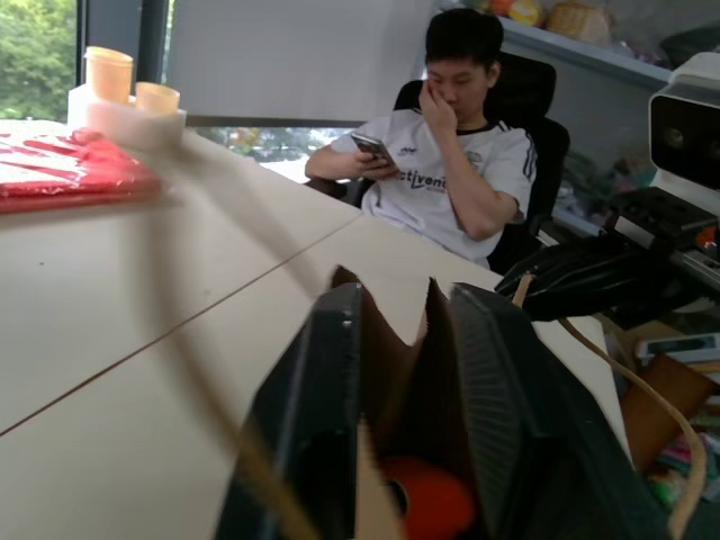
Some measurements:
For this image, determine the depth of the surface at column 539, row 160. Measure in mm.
About 1137 millimetres from the camera.
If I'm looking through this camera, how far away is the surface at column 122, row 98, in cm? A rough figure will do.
I'd say 64 centimetres.
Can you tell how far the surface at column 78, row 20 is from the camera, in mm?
The depth is 984 millimetres.
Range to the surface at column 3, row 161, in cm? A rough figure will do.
Maybe 44 centimetres.
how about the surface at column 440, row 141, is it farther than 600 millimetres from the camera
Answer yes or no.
yes
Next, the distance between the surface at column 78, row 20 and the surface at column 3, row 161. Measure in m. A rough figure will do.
0.76 metres or so.
